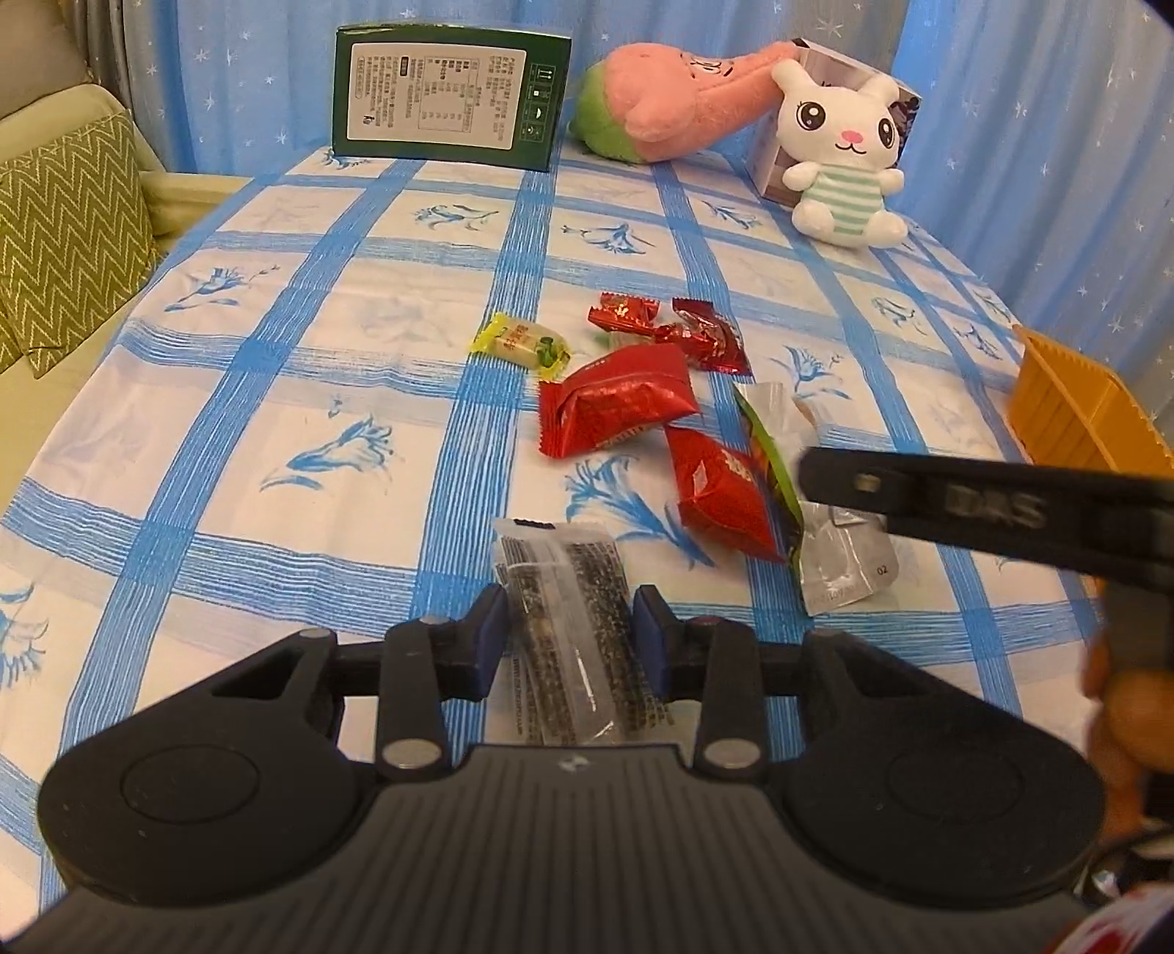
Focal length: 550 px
If the yellow-green candy were picked up and set down at the white bunny plush at (844, 155), it would have traveled across the image to the right.
the depth move for the yellow-green candy to reach the pink plush at (676, 100), relative to the camera, is farther
Considering only the image's vertical axis, the way the silver pouch lies from the yellow-green candy is down.
toward the white bunny plush at (844, 155), the camera-relative depth direction for the silver pouch: farther
Against the green box at (448, 96), in depth from the camera, the yellow-green candy is closer.
For the green box at (448, 96) to get to the silver pouch, it must be dragged across the image to the right.
Since the pink plush at (676, 100) won't move, the green box at (448, 96) must go to the right in the image to meet it.
Vertical direction in the photo, the green box at (448, 96) to the yellow-green candy: down.
